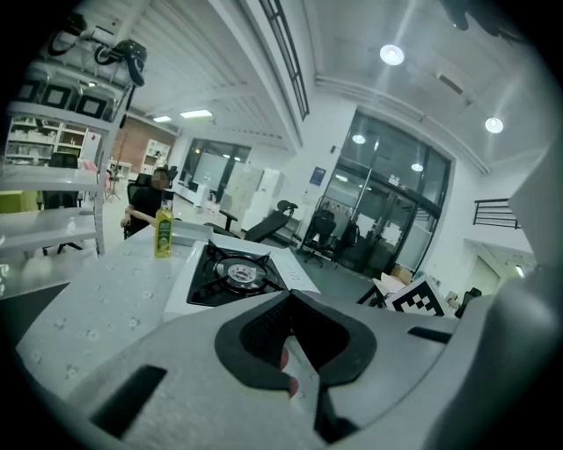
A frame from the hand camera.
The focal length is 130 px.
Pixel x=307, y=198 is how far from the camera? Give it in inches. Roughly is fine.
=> Estimated at 129 inches.
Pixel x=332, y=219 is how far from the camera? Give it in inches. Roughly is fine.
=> Estimated at 102 inches.
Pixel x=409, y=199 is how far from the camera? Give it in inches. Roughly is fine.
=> Estimated at 114 inches.
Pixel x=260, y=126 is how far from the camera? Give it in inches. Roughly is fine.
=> Estimated at 113 inches.
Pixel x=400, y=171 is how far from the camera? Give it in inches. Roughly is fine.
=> Estimated at 114 inches.
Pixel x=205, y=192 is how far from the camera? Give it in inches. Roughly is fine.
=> Estimated at 150 inches.
